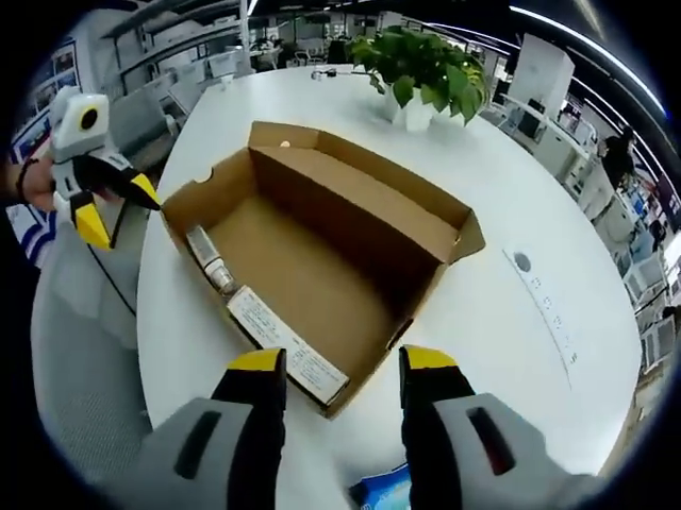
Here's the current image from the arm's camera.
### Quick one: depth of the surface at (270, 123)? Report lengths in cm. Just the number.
27.8

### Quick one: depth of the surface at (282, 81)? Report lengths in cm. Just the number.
83.6

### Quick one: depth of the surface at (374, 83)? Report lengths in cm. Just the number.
45.4

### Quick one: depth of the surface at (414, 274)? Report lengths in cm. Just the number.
20.9

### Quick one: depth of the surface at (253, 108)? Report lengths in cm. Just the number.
59.1

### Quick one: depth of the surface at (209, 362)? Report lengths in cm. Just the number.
19.4

